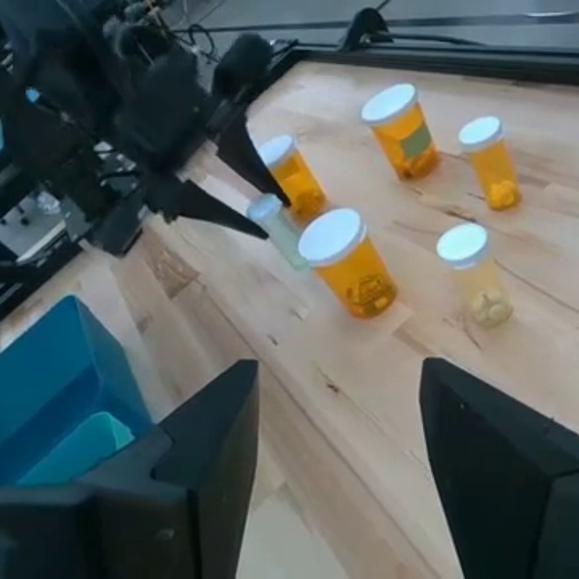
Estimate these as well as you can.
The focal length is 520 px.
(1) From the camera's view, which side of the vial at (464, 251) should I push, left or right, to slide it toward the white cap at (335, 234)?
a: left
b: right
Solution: b
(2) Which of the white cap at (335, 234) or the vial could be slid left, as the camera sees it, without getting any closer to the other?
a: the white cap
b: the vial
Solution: a
